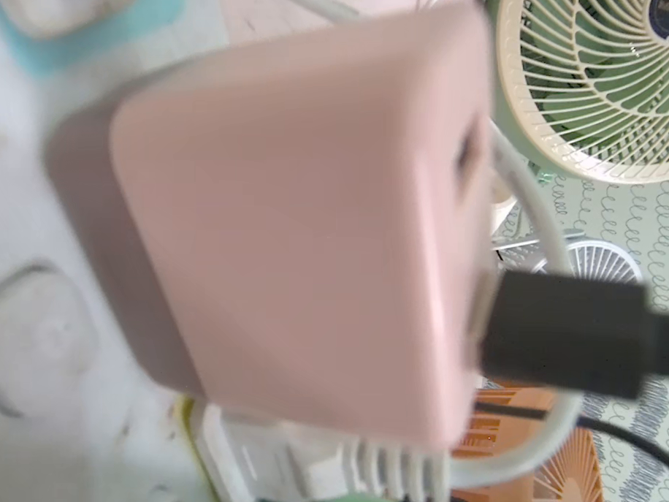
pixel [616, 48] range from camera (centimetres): 45.4
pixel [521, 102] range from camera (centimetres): 45.5
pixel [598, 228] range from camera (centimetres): 74.8
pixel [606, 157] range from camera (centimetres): 46.9
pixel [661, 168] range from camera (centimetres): 47.3
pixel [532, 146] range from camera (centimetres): 46.9
